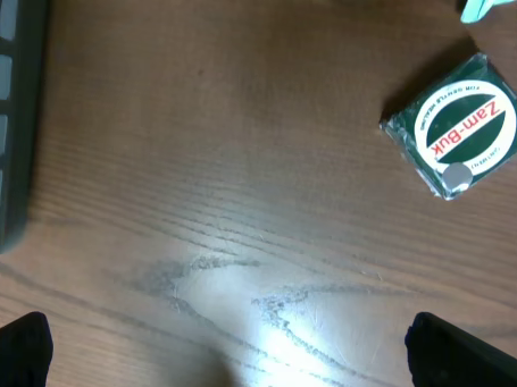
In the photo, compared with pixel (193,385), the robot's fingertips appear higher.
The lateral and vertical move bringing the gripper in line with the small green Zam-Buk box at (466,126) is 6 in right and 1 in up.
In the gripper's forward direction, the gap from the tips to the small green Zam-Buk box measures 6 in.
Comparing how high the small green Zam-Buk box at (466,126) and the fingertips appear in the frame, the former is higher.
